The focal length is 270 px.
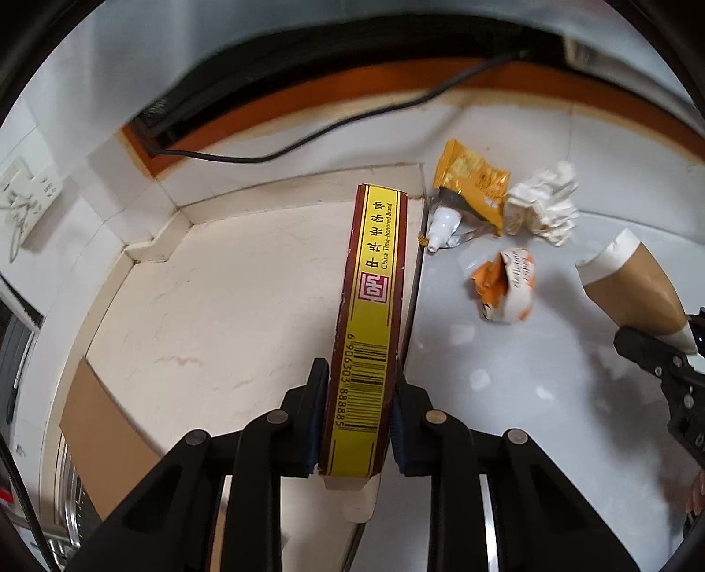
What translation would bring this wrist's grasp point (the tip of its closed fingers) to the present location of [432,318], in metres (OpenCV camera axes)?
(0.058, -0.020, 0.061)

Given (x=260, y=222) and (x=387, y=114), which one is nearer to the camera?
(x=387, y=114)

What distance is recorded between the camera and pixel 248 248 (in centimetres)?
30.5

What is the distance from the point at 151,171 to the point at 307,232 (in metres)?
0.307

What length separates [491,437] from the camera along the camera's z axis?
0.071 metres

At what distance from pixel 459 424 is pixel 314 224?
0.260 meters

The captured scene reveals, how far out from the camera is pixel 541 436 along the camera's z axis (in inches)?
4.76

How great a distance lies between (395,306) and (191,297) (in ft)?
0.927

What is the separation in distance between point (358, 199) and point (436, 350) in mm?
114

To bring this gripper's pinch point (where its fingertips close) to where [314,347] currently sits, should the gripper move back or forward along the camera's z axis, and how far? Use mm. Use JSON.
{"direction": "forward", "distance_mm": 73}

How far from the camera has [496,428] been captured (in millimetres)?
135

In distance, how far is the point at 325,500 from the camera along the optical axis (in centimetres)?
13.6

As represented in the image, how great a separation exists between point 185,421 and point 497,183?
350 mm

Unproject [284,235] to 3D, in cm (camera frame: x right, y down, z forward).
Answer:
(-7.6, -7.1, 29.7)

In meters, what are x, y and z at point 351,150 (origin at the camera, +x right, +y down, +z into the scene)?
(0.000, -0.147, 0.242)

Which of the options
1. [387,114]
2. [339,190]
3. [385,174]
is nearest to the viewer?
[387,114]

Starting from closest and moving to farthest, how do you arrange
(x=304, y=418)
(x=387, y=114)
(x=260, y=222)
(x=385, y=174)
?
(x=304, y=418) < (x=387, y=114) < (x=385, y=174) < (x=260, y=222)

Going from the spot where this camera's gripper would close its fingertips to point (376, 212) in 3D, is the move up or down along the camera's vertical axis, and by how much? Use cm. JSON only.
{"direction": "up", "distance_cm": 7.2}

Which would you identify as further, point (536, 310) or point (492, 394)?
point (536, 310)

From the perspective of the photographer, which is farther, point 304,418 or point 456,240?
point 456,240

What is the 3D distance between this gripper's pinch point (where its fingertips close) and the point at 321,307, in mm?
100

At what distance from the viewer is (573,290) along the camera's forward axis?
0.165 metres

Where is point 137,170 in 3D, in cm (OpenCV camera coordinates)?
(-34.1, -20.3, 29.5)

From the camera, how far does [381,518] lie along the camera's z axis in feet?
0.403

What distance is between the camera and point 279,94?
19.9 cm

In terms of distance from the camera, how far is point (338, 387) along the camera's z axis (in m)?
0.090

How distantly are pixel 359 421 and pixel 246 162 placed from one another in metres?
0.264
